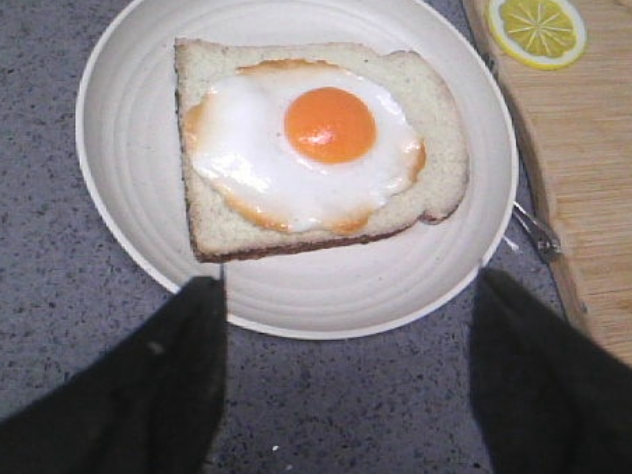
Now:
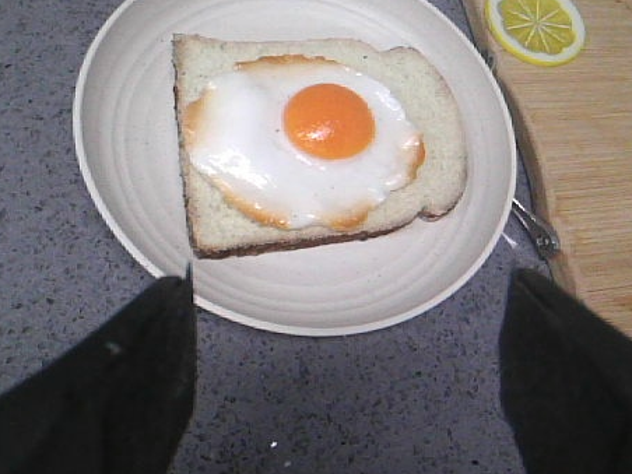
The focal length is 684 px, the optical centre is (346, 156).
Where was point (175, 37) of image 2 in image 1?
[177, 41]
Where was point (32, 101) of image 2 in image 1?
[35, 106]
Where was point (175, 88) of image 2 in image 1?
[177, 93]
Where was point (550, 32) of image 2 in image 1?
[551, 36]
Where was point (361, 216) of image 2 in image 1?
[362, 219]
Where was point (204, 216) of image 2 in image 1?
[206, 219]
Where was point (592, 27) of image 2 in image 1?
[593, 30]
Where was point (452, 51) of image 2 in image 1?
[453, 54]
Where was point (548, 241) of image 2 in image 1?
[549, 244]
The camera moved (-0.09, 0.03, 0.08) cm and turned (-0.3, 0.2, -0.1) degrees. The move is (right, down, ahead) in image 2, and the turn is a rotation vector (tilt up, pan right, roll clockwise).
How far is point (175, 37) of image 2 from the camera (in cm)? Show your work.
Match in image 1: (177, 41)
Lens distortion: small
Without the rotation = (177, 41) rotated by (0.3, -0.2, 0.1) degrees = (175, 37)
Disparity in x = 175 − 175 = 0 px, too small to triangulate
Depth by eye ≈ 31.9 cm
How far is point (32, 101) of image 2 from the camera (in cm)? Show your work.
Match in image 1: (35, 106)
Lens distortion: small
Without the rotation = (35, 106) rotated by (0.3, -0.2, 0.1) degrees = (32, 102)
Disparity in y = 102 − 101 = 1 px, too small to triangulate
Depth by eye ≈ 30.6 cm
